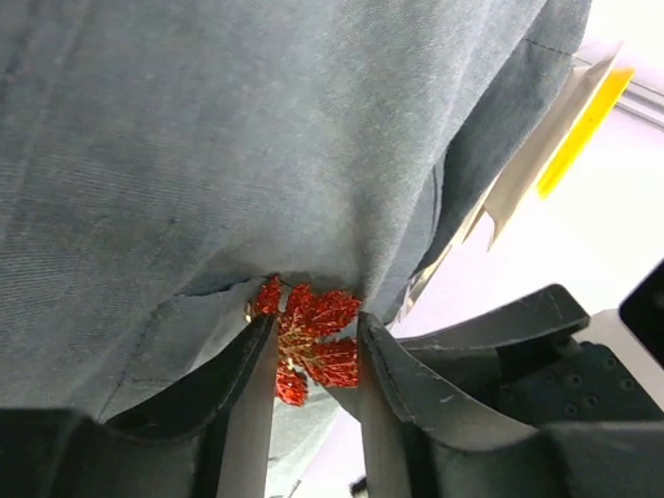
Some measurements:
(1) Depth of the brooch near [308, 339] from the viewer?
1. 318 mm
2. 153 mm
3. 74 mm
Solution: 2.
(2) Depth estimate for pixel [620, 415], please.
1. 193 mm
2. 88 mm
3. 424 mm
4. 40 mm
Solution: 1.
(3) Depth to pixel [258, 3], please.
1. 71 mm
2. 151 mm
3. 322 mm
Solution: 1.
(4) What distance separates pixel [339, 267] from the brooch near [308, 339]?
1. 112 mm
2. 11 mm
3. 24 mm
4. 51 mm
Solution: 3.
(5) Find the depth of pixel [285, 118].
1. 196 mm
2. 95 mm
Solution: 2.
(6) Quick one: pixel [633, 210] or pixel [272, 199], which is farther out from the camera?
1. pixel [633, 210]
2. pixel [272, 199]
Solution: 1.
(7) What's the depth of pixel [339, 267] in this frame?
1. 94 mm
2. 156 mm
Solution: 2.
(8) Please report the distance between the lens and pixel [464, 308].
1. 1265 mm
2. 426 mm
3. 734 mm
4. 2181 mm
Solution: 3.
